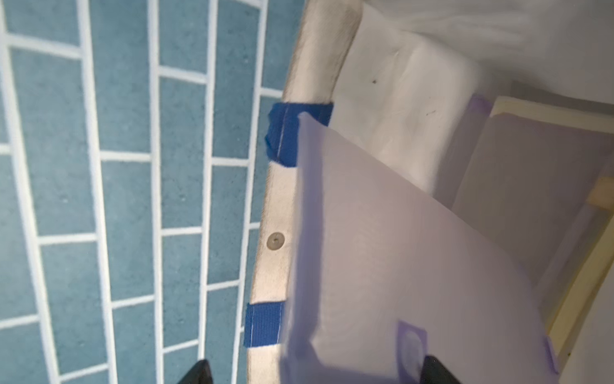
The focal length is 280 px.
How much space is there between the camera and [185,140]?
237 mm

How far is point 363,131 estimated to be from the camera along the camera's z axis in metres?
0.187

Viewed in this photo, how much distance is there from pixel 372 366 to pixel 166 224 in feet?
0.701

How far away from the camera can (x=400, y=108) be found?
0.626 ft

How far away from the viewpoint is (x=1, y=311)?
20.3 centimetres

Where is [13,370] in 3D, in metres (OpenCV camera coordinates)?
(-0.232, 0.131, 0.215)

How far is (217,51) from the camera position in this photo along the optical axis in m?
0.232

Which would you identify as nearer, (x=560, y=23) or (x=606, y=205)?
(x=560, y=23)

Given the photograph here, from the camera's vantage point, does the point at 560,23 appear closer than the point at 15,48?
Yes

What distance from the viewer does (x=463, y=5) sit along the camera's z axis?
12.3 centimetres

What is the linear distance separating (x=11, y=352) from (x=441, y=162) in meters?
0.370

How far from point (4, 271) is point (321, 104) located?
247 mm

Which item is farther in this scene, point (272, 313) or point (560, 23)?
point (272, 313)

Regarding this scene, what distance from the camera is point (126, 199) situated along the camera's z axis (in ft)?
0.740

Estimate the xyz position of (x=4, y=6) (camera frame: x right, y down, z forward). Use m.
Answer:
(-0.176, -0.100, 0.169)

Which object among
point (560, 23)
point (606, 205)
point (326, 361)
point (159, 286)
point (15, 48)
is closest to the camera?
point (326, 361)

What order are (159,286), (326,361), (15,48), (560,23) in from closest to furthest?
1. (326,361)
2. (560,23)
3. (15,48)
4. (159,286)

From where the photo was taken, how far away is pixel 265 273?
20.5 centimetres

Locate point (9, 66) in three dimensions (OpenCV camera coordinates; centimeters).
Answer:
(-18.2, -7.1, 17.6)

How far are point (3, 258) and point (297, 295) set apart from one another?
234 millimetres

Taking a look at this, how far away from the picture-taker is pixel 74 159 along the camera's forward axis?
0.203 metres

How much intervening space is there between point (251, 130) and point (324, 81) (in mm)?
122

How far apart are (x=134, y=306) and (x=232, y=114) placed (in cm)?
18.5
